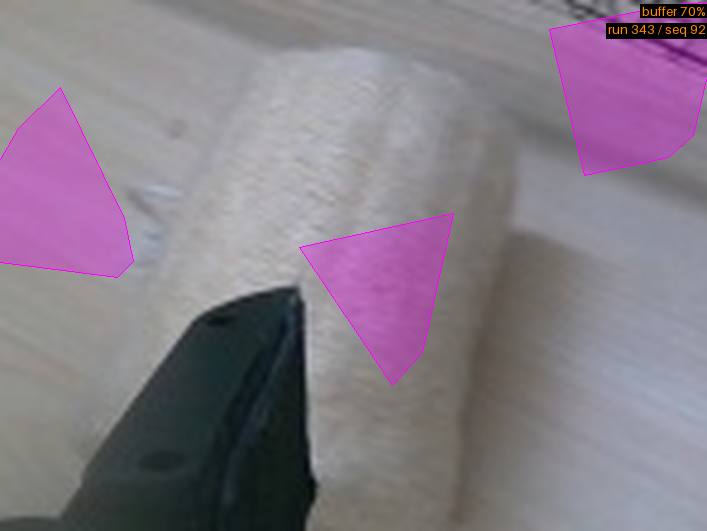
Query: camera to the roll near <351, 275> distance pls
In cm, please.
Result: Estimated at 16.6 centimeters.
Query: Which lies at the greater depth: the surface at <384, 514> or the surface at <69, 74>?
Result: The surface at <69, 74>, by depth.
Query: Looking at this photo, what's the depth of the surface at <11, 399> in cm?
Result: It's 25.7 centimeters away.
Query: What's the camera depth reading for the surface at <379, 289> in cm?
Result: Maybe 16.6 centimeters.
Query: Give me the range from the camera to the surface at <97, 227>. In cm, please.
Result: Approximately 27.0 centimeters.
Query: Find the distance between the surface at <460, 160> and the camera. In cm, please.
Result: The camera is 18.0 centimeters from the surface at <460, 160>.
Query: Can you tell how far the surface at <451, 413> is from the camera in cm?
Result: About 17.4 centimeters from the camera.
